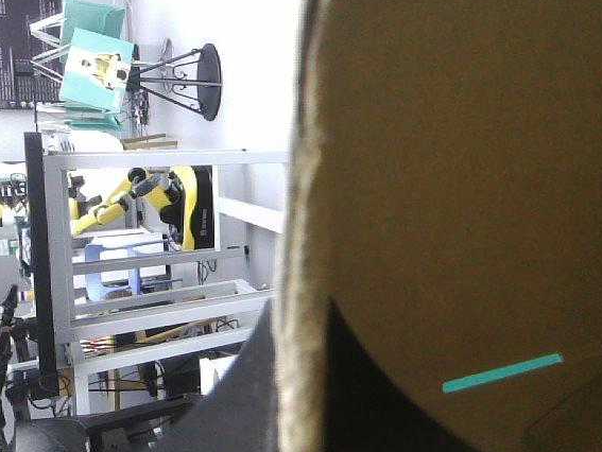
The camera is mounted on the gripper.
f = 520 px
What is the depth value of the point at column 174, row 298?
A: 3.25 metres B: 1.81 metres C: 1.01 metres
A: 3.25 metres
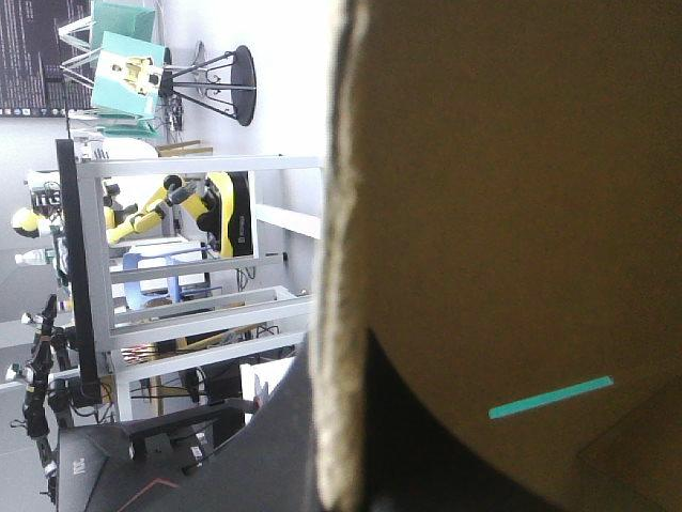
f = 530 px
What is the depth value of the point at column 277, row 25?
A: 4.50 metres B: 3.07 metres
B: 3.07 metres
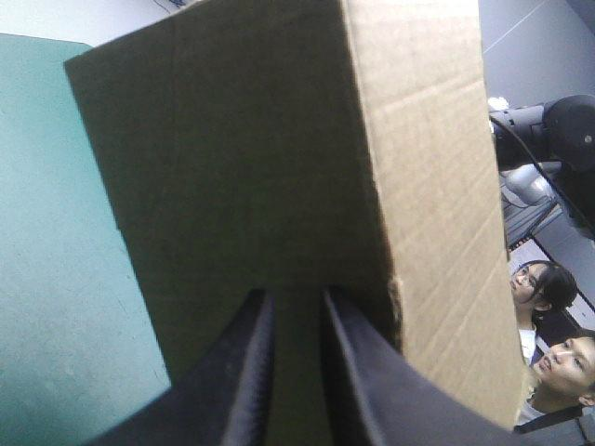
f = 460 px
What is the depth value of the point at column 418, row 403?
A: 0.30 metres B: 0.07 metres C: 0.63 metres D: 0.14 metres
B: 0.07 metres
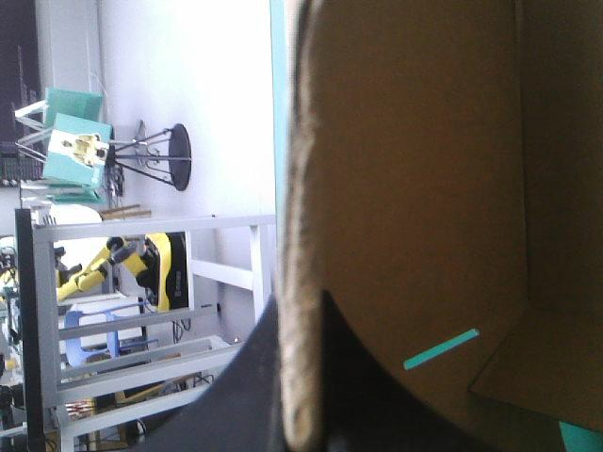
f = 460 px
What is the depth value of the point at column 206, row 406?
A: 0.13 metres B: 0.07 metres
B: 0.07 metres
